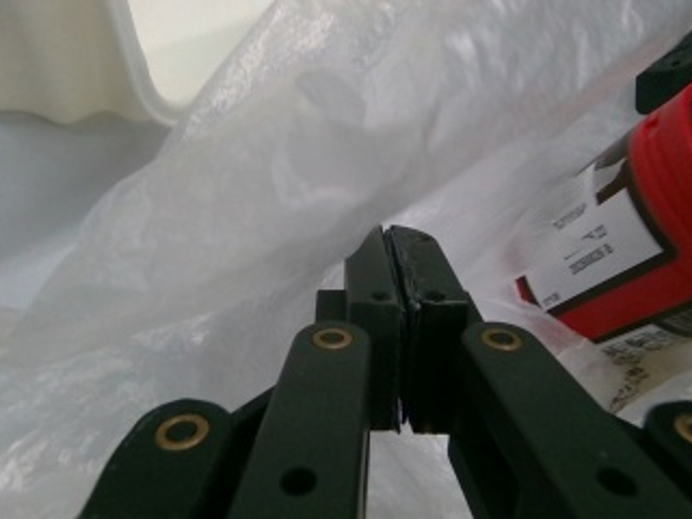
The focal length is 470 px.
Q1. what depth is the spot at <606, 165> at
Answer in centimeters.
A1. Roughly 14 centimeters.

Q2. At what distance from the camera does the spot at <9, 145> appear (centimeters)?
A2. 13 centimeters or so.

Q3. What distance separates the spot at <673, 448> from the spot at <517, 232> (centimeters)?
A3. roughly 12 centimeters

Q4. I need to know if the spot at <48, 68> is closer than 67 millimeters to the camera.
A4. no

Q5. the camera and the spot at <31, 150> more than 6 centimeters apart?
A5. yes

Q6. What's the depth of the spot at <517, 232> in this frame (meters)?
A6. Its depth is about 0.17 meters.

